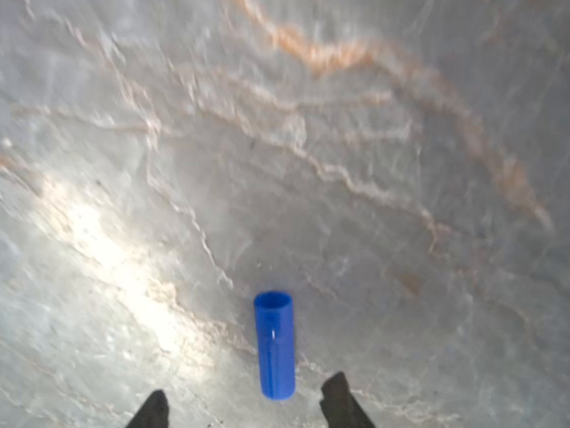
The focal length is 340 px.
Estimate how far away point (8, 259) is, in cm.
11.9
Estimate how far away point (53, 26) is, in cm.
10.4
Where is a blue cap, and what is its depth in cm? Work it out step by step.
Pixel: (272, 303)
Opposite edges: (272, 291), (281, 399)
Span in the image = sqrt((281 - 272)**2 + (399 - 291)**2) = 108 px
Real span ~ 3.8 cm
Distance from the camera = focal length * real span / span in the image = 340 * 3.8 / 108 = 12.0 cm
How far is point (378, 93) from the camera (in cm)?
11.4
